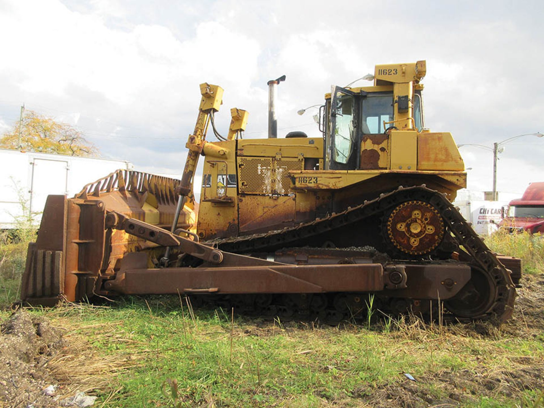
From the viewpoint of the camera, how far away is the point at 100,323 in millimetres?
4527

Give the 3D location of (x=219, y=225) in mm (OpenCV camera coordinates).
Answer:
(-837, 336, 6137)

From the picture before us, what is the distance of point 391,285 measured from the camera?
456 cm

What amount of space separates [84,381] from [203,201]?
3.51m

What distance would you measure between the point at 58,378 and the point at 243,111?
5.50 meters

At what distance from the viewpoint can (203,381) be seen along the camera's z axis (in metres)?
3.01

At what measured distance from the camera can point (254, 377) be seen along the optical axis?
10.0 ft

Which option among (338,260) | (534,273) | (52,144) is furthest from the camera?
(52,144)

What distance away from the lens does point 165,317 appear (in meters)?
4.80

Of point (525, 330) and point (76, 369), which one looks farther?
point (525, 330)

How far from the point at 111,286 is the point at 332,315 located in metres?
2.92

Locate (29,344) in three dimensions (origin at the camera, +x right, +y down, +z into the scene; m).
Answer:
(-2.11, 1.22, 3.35)

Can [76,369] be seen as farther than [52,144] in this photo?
No

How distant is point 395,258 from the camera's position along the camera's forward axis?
497 centimetres

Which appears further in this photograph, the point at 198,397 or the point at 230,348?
the point at 230,348

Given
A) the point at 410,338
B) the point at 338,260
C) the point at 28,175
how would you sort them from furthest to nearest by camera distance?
the point at 28,175
the point at 338,260
the point at 410,338

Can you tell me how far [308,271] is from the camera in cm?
469

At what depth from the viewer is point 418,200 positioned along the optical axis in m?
4.71

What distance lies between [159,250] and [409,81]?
188 inches

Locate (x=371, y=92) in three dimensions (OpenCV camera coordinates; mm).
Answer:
(1465, -1640, 5652)

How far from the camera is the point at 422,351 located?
384 centimetres

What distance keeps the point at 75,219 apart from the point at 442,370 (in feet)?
15.2

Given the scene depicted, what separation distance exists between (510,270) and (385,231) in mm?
1608
